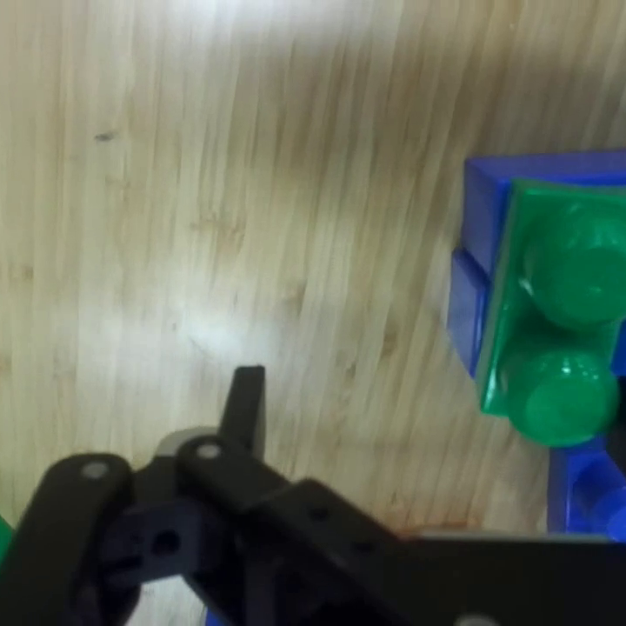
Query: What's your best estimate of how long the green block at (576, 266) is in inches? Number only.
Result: 2.4
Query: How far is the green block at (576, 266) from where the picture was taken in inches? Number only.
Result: 5.5
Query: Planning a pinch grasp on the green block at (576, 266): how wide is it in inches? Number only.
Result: 1.2
